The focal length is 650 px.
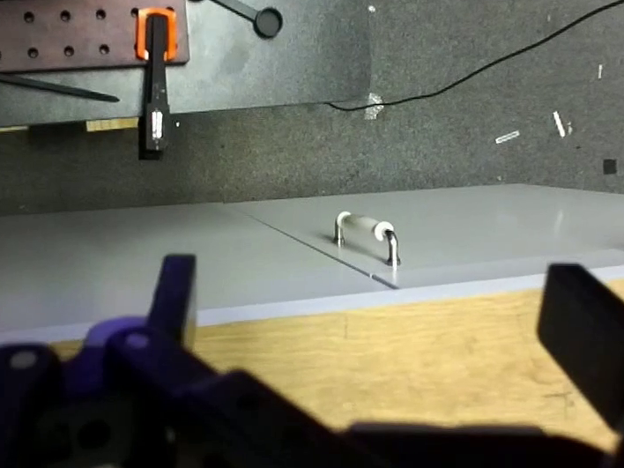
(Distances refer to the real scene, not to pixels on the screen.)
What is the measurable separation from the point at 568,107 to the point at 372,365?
126.5 cm

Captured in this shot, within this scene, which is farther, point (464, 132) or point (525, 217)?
point (464, 132)

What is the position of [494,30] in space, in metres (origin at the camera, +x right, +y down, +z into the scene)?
(0.379, -0.429, 1.408)

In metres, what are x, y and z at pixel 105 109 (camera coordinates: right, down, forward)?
(-0.158, -0.095, 0.477)

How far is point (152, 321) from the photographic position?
0.407 feet

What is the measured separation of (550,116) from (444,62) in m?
0.281

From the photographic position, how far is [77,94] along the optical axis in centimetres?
46.6

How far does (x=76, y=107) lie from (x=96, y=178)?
74.1cm

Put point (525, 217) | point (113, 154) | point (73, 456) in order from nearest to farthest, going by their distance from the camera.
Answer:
point (73, 456) < point (525, 217) < point (113, 154)

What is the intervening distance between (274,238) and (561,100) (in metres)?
1.047

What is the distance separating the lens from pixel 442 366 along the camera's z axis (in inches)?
16.22

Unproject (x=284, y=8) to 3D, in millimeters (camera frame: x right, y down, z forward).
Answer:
(-23, -181, 516)

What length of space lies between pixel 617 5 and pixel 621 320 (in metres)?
1.582

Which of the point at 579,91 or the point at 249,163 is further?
the point at 579,91

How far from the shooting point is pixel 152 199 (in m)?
1.213

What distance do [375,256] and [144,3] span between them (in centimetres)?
27.7

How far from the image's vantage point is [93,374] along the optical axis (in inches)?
4.37

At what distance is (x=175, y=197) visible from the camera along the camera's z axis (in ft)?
4.026

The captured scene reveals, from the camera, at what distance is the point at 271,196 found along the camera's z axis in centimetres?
128.9

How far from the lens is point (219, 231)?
0.722m

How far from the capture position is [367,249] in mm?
587

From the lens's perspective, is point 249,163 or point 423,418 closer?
point 423,418

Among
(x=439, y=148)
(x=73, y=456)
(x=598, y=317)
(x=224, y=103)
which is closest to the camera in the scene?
(x=73, y=456)
